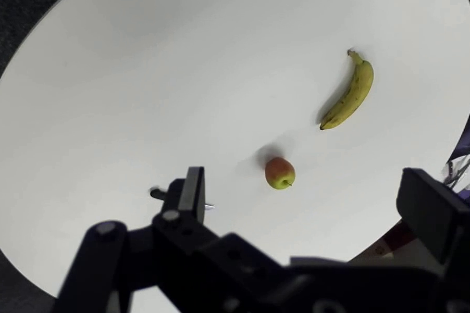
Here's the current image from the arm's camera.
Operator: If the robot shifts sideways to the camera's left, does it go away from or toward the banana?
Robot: away from
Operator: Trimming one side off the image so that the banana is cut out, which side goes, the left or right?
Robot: right
